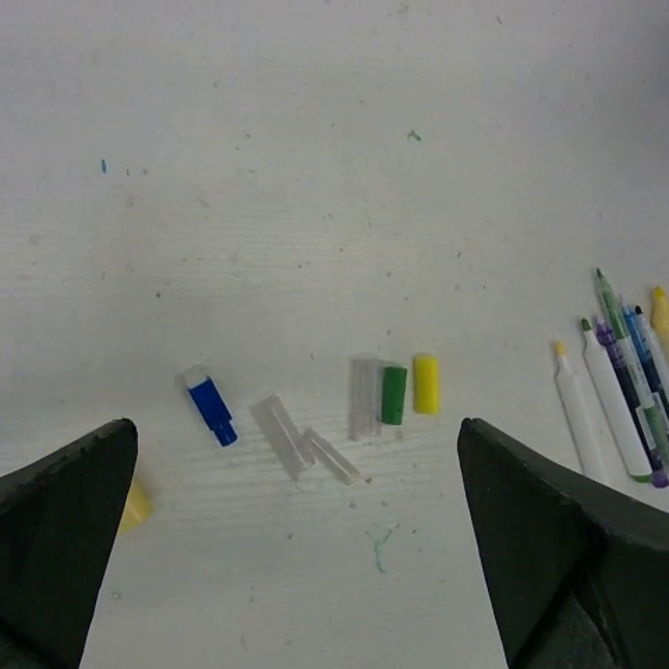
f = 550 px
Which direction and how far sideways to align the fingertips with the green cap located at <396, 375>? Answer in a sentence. The side-to-side move that centers the gripper on the green cap located at <396, 375> is 1.6 inches to the right.
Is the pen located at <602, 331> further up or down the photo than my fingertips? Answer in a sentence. In the photo, the pen located at <602, 331> appears further up.
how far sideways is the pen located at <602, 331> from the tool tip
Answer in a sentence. The left-right offset of the pen located at <602, 331> with respect to the end effector is 6.8 inches to the right.
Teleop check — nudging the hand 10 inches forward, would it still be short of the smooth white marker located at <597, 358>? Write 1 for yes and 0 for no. 0
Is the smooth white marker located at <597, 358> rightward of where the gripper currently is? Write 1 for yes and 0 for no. 1
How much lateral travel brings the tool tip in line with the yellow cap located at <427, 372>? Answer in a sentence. I need to move sideways to line up with the yellow cap located at <427, 372>, and the move is 2.3 inches to the right.
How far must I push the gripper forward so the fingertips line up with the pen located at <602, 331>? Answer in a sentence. Projected onto the approach axis, the distance from the fingertips to the pen located at <602, 331> comes to 5.6 inches.
